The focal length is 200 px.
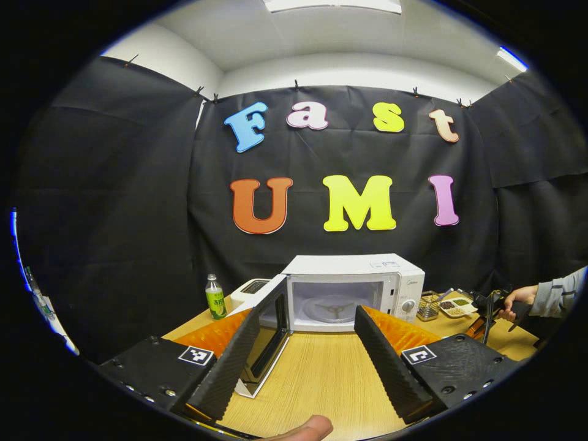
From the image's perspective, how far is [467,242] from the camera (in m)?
0.721

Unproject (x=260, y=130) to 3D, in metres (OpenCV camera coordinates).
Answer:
(-0.185, -0.538, 0.931)

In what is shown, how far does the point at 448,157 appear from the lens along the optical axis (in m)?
0.759

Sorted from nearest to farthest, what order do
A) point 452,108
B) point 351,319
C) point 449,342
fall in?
point 449,342, point 351,319, point 452,108

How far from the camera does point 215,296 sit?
56.3 centimetres

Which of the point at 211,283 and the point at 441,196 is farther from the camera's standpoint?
the point at 441,196

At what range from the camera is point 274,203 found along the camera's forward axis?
89.5 centimetres

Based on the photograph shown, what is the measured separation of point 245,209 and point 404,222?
0.748 m

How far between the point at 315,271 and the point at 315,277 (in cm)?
3.5

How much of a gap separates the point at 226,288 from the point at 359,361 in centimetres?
75.5

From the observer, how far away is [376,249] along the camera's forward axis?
0.813 metres

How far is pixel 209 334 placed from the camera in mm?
91

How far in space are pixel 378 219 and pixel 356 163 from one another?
1.030 ft

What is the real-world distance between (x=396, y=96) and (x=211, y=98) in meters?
1.178

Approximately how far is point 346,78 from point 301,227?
1.102 m

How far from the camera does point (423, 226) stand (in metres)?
0.768

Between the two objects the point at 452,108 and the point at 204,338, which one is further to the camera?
the point at 452,108

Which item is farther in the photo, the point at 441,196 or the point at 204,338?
the point at 441,196

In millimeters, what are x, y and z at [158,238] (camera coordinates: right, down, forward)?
(-618, 89, 736)

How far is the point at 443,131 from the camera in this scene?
30.56 inches

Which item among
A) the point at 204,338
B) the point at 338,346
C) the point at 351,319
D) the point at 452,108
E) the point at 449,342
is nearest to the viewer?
the point at 449,342

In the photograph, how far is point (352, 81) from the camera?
2.916 feet

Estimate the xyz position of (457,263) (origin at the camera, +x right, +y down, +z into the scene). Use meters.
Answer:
(0.831, 0.252, 0.725)
